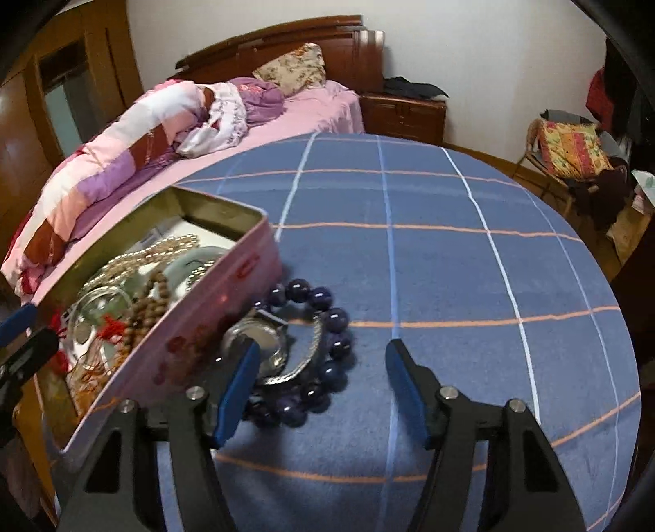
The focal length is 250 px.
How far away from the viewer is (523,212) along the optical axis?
191 mm

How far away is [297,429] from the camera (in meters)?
0.11

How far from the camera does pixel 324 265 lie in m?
0.18

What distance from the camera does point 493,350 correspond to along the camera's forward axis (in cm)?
12.2

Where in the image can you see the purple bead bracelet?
[323,352]

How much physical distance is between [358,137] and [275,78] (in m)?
1.42

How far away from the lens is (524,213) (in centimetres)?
19.0

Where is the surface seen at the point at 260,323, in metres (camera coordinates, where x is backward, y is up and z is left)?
(-0.124, -0.022, 0.030)

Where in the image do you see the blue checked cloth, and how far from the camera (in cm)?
[450, 266], 16.5 cm

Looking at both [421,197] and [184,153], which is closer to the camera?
[421,197]

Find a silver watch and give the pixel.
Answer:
(262, 340)

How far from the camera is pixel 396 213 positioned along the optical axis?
205mm

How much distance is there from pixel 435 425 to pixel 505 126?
212.5cm

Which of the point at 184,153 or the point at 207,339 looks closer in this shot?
the point at 207,339

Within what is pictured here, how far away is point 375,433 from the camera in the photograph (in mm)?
106

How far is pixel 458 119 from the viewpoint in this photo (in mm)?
1359

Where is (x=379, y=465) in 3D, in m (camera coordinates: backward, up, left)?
(-0.095, -0.090, -0.029)

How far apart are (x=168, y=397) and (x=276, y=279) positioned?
10.7cm

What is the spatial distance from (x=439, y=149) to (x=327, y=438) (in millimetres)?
349

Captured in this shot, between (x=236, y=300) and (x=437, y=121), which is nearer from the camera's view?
(x=236, y=300)
